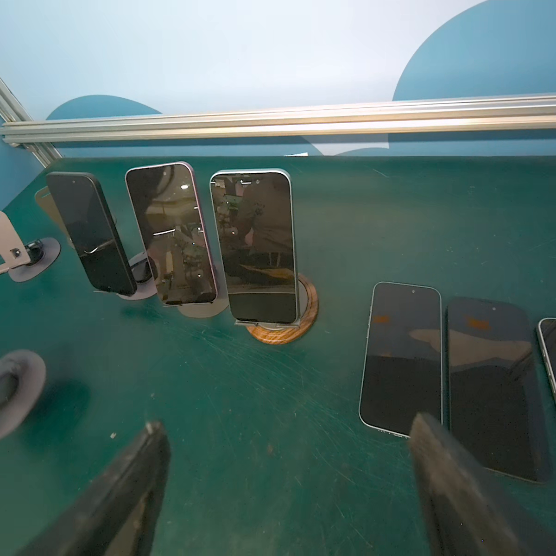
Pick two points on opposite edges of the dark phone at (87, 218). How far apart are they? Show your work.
Physical span ~ 14.5 cm
Endpoints: (67, 172), (121, 293)
Apparent span = sqrt((121 - 67)**2 + (293 - 172)**2) = 133 px
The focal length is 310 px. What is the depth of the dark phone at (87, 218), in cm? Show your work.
Depth = focal length * physical span / apparent span = 310 * 14.5 / 133 = 33.8 cm
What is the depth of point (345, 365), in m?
0.323
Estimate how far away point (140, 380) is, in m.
0.354
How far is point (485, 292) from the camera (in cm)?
34.3
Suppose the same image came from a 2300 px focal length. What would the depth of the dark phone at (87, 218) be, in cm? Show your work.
Depth = focal length * physical span / apparent span = 2300 * 14.5 / 133 = 250.8 cm
